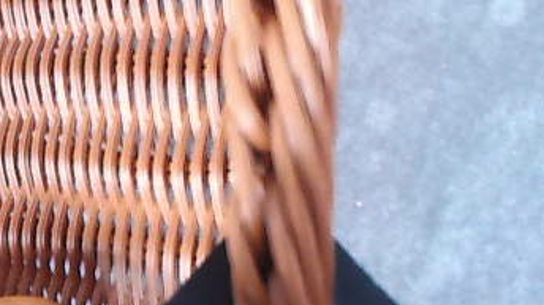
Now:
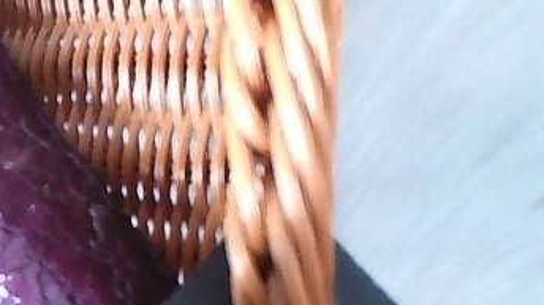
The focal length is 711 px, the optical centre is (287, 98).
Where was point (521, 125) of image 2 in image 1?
hidden
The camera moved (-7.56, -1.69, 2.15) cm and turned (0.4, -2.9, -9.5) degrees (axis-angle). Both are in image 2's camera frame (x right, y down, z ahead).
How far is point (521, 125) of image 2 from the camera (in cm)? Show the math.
Same point in image 1: hidden, so can't triangulate
Estimated depth: about 24.7 cm
